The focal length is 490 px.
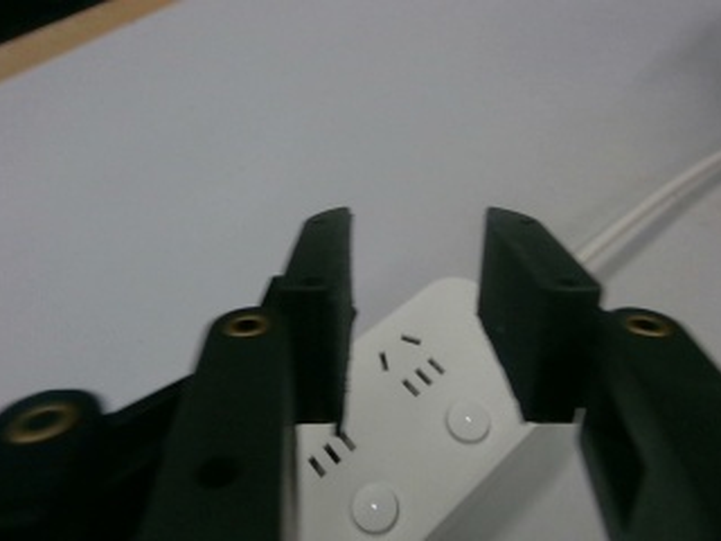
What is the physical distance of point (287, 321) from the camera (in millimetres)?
82

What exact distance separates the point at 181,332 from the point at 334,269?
174 mm

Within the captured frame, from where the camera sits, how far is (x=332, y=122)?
0.33 m

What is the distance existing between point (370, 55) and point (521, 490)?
0.32 metres

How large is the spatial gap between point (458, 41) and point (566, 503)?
0.34 meters

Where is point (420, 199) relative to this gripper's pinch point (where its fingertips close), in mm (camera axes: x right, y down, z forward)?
(25, -36, 173)

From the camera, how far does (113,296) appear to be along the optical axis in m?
0.26

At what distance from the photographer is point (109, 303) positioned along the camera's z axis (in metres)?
0.25

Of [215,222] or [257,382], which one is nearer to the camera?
[257,382]

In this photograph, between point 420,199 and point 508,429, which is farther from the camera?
point 420,199

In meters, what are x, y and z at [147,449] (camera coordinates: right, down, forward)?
(-0.030, 0.025, 0.071)

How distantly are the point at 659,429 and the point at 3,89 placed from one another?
0.48 meters

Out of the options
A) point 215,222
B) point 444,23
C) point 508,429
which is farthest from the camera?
point 444,23

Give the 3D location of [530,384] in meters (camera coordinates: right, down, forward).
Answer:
(0.030, 0.020, 0.084)

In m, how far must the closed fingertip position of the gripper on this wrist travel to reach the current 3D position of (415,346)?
0.09

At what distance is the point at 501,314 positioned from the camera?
0.320 ft

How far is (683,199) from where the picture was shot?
0.27 m

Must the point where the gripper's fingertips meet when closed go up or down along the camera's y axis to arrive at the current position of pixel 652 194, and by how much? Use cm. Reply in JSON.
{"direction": "up", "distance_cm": 3.5}

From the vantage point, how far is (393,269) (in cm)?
25.1

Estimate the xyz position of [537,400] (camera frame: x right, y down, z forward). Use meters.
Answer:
(0.031, 0.023, 0.084)

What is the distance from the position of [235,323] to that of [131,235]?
22.9 cm

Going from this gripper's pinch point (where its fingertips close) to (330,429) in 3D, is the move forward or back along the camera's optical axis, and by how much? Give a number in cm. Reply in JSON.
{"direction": "forward", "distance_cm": 6.5}

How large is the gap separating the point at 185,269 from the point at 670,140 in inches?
11.73

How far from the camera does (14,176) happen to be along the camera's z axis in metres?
0.32

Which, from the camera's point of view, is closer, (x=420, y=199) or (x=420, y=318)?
(x=420, y=318)

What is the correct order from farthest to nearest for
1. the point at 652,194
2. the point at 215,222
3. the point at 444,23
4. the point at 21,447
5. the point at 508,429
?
the point at 444,23 → the point at 215,222 → the point at 652,194 → the point at 508,429 → the point at 21,447

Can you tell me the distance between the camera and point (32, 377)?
0.23 m
